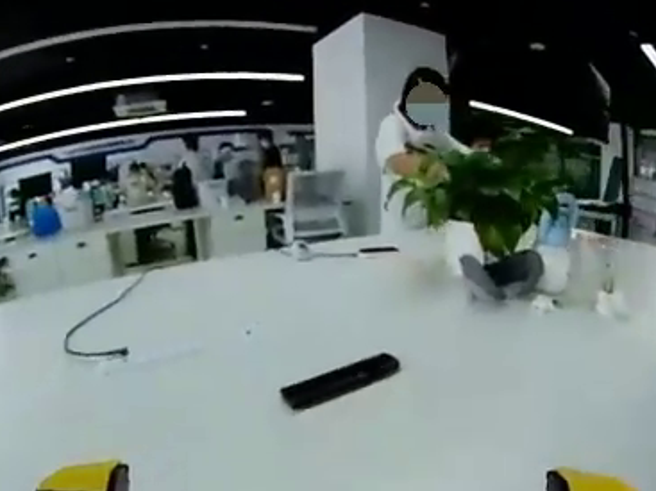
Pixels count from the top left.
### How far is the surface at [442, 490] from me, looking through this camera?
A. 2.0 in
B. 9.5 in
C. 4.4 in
B

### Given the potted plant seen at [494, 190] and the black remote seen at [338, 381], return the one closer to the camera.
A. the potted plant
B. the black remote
B

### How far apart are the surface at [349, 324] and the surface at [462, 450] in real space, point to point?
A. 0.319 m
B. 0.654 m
A

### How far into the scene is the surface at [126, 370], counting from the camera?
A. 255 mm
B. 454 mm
B

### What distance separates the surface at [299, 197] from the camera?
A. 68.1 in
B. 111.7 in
B

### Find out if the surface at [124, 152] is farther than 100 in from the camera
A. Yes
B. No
A

